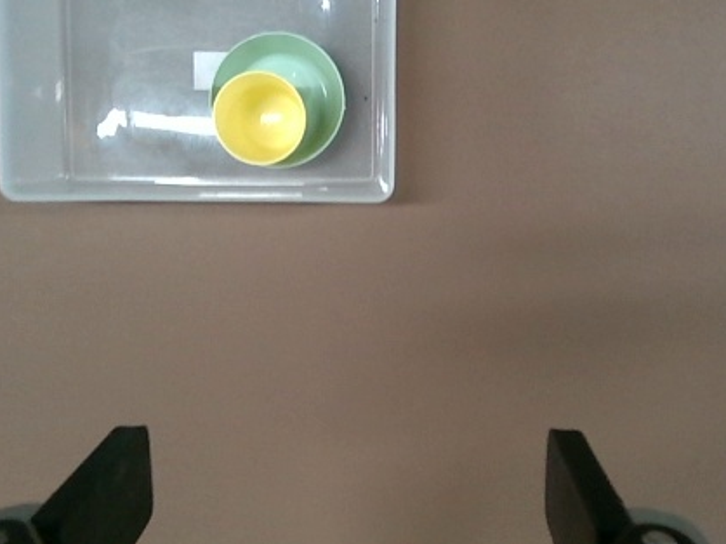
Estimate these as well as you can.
How far sideways must you move the gripper to be aligned with the cup? Reply in plain English. With respect to the gripper tips, the lateral displacement of the cup is 103 millimeters left.
My hand camera: how far up or down to the cup from my aim? Reply in plain English. In end-effector coordinates, the vertical delta from the gripper's pointing axis to the cup is 107 millimeters up.
tcp to the cup along the approach axis, how far
Reply in plain English. The cup lies ahead of the gripper tips, along the gripper axis, by 422 millimeters.
